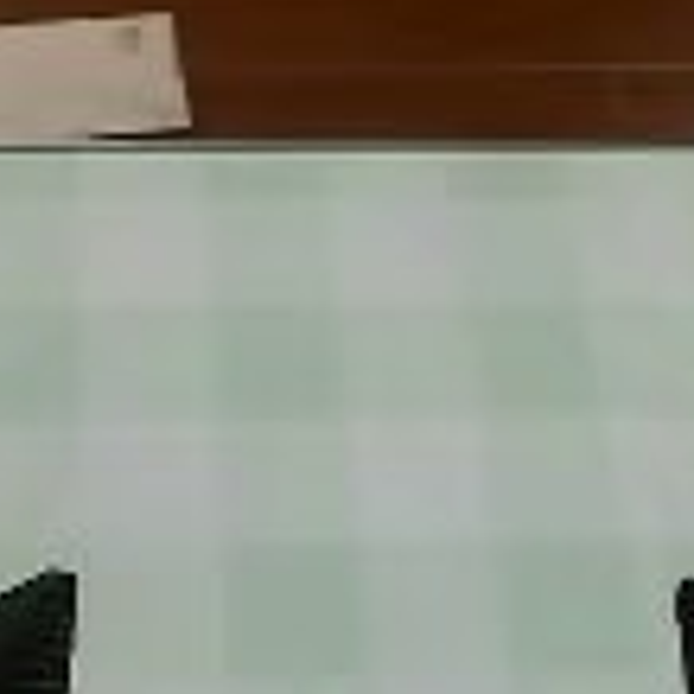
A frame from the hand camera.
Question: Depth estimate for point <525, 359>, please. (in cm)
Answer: 46.3 cm or so.

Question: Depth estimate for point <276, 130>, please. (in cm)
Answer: 50.6 cm or so.

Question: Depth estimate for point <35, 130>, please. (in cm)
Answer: 49.5 cm or so.

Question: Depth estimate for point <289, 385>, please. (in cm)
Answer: 45.5 cm or so.

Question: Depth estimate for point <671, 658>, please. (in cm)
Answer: 42.2 cm or so.

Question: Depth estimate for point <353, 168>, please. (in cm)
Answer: 49.3 cm or so.

